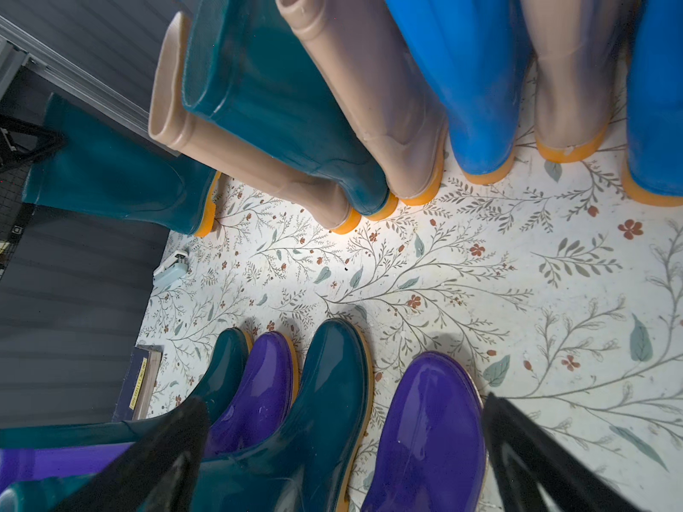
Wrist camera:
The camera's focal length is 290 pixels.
**Estimate the distance from the camera to the surface at (202, 67). Report lengths in m. No need to be exact.**
roughly 0.19 metres

**Please report the distance between the lens and the surface at (407, 233). Report lengths in m. No need to be exact.**
roughly 0.38 metres

**Need to know the nearer one: the surface at (226, 301) or the surface at (605, 486).**
the surface at (605, 486)

**Hey, which is nearer the camera, the surface at (68, 298) or the surface at (202, 68)?**
the surface at (202, 68)

**Estimate the camera's range to the surface at (321, 441). Report lengths in m. No need to be exact.**
roughly 0.30 metres

**How far off is the surface at (226, 301) from the surface at (605, 486) (m)? No need to be exact.**
roughly 0.57 metres

